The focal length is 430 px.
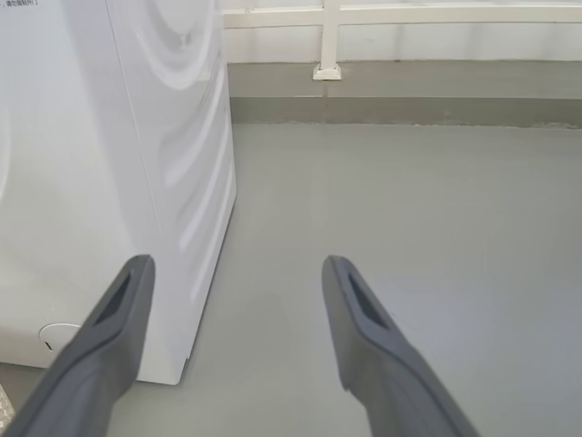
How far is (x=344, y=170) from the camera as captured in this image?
2.961 feet

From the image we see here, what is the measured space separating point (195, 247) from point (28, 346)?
0.24 meters

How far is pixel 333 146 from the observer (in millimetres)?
979

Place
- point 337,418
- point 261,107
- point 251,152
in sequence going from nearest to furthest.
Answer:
point 337,418 < point 251,152 < point 261,107

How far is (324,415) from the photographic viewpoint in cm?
50.9

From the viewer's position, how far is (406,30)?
3.771 feet

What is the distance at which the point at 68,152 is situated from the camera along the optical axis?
29.7 cm

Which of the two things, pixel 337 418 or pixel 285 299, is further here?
pixel 285 299

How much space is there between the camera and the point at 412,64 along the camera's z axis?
1.19 m

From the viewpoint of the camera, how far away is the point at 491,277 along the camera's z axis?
0.68m

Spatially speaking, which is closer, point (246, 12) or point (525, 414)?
point (525, 414)

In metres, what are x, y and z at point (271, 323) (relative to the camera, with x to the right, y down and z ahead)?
(-0.028, 0.149, 0.611)

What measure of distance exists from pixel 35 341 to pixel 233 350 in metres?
0.25

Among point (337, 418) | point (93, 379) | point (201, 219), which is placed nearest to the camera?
point (93, 379)

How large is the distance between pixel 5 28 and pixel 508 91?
1067 mm

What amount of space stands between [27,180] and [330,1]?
880 millimetres

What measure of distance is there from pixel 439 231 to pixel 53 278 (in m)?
0.61

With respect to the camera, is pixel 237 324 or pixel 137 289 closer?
pixel 137 289

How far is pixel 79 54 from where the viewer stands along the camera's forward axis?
0.823 feet

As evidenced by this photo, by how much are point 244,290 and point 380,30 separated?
33.21 inches

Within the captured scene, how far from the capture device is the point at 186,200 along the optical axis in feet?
1.62

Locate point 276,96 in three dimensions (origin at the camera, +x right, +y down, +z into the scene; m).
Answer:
(-0.036, -0.302, 1.045)

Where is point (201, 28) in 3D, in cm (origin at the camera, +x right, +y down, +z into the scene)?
(-10.7, -23.0, 49.2)
